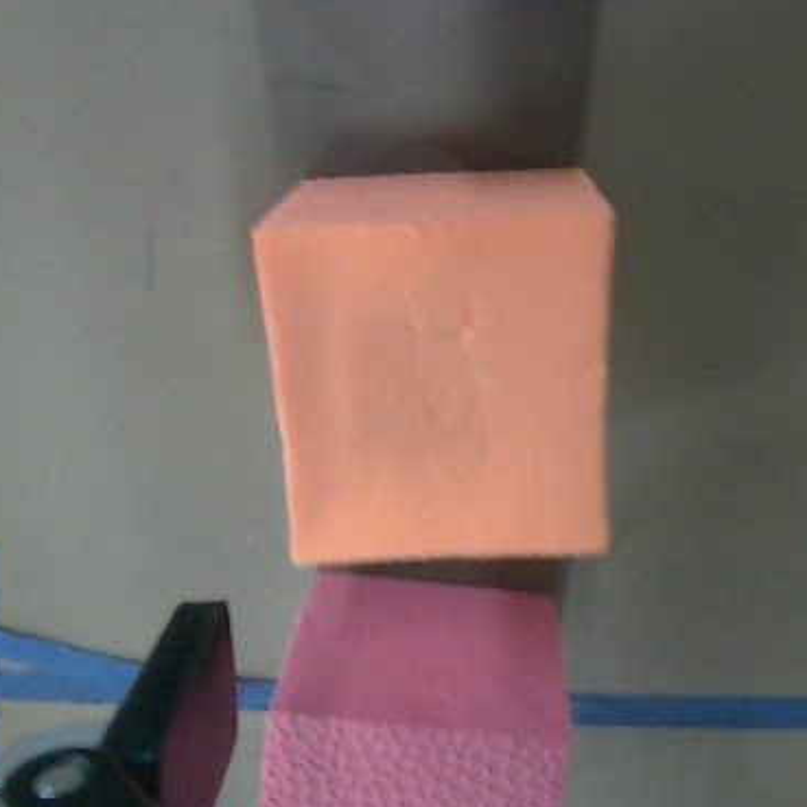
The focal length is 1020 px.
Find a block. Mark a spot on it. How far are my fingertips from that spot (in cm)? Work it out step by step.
Where the fingertips would meet: pixel (531, 623), depth ≈ 15.9 cm
Block: pixel (436, 302), depth ≈ 17.4 cm
Ahead = object depth - fingertip depth = 17.4 - 15.9 = 1.5 cm
Right of the fingertips ≈ -1.5 cm
Down from the fingertips ≈ -5.1 cm
Total distance = sqrt(ahead^2 + right^2 + down^2) = sqrt(1.5^2 + (-1.5)^2 + (-5.1)^2) = 5.5 cm
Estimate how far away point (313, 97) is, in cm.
21.5
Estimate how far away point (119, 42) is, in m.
0.21
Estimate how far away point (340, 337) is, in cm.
17.5
